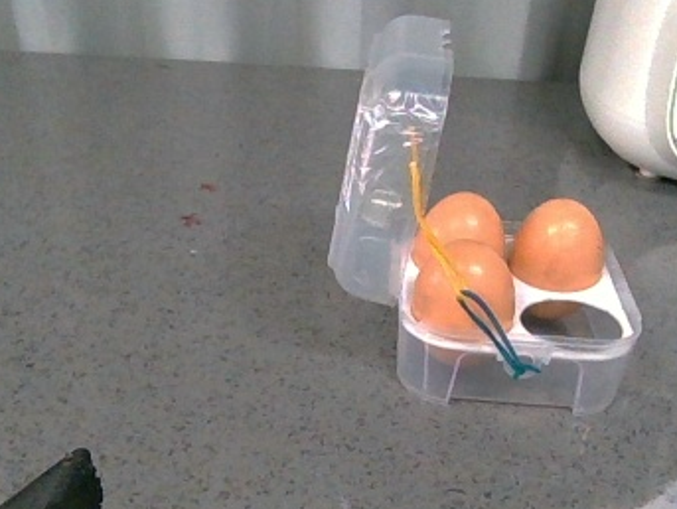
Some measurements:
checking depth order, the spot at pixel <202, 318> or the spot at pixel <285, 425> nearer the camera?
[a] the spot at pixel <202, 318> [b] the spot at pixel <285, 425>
[b]

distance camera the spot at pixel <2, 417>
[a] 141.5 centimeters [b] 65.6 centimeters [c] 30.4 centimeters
[c]

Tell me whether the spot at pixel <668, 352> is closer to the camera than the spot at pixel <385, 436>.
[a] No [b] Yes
[a]

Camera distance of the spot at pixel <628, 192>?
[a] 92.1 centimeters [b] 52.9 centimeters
[b]

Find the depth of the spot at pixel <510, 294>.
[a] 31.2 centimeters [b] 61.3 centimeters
[a]

